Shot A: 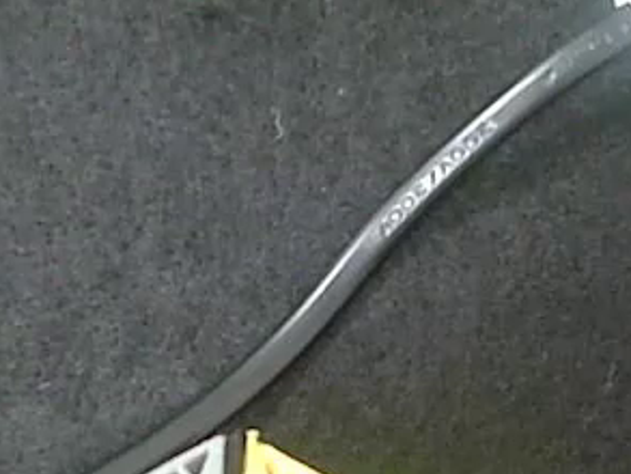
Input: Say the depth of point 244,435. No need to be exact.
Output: Somewhere near 13 cm.
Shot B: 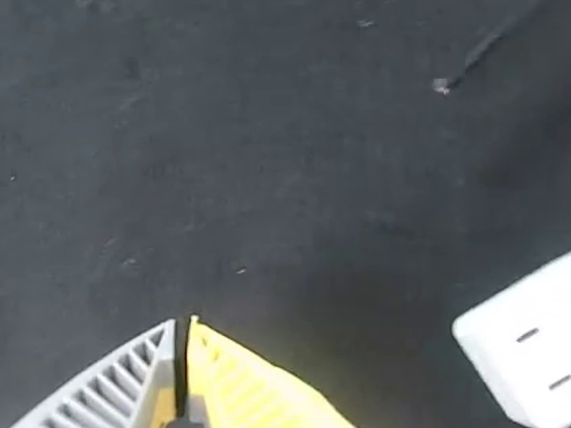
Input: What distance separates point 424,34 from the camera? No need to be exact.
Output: Around 18 cm.
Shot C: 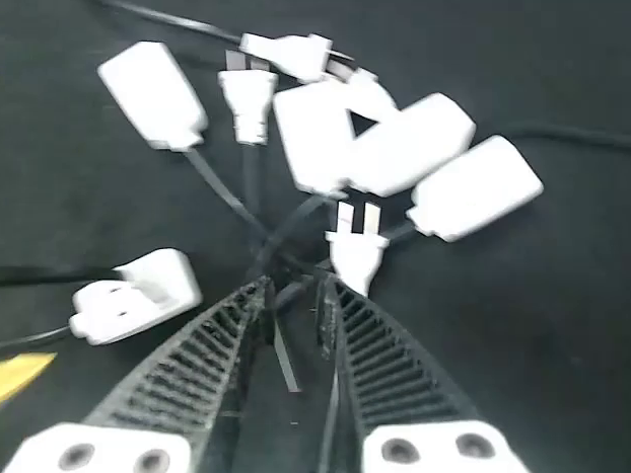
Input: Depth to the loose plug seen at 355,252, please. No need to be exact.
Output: Roughly 21 cm from the viewpoint.
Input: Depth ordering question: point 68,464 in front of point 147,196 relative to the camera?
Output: yes
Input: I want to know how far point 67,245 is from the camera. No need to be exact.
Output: Estimated at 24 cm.
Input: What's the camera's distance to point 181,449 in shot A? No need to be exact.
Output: That's 13 cm.
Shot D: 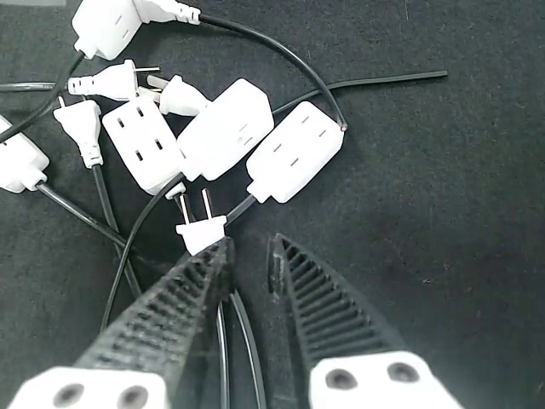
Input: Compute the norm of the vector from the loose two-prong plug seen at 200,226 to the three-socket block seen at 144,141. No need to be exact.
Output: 6 cm
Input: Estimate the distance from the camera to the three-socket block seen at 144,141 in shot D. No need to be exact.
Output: It's roughly 21 cm from the lens.
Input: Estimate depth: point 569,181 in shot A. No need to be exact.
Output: The camera is 14 cm from point 569,181 in shot A.
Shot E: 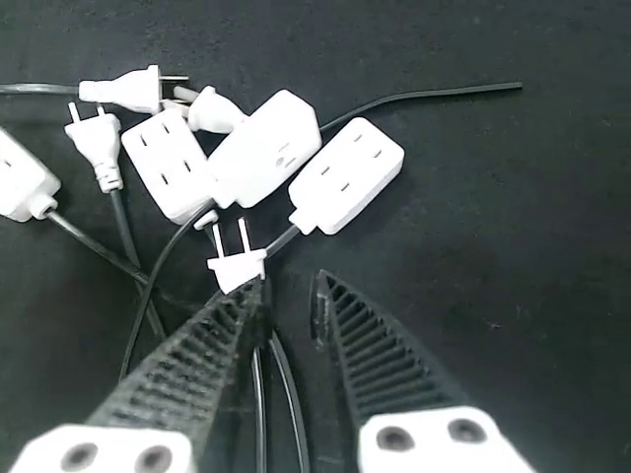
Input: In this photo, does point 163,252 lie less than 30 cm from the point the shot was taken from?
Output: yes
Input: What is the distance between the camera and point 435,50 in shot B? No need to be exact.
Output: 18 cm.
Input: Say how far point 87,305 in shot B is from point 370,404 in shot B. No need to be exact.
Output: Straight line: 8 cm.
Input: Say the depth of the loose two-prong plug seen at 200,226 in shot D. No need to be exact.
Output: The depth is 19 cm.
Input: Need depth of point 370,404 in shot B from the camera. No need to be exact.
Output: It's roughly 16 cm from the lens.
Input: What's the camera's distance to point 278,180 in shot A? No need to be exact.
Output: Around 14 cm.
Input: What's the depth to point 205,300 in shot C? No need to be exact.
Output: Maybe 23 cm.
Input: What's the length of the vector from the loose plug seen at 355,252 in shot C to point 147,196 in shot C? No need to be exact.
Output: Roughly 12 cm in a straight line.
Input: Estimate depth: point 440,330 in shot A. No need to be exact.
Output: The depth is 13 cm.
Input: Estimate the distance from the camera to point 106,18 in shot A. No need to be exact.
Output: About 14 cm from the camera.
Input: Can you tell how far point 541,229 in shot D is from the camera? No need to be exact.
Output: 19 cm or so.
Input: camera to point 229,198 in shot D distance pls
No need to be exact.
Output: 21 cm or so.
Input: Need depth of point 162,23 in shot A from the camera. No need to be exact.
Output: 14 cm.
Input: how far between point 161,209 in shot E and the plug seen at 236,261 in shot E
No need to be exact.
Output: About 4 cm apart.
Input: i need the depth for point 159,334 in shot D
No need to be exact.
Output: Looks like 9 cm.
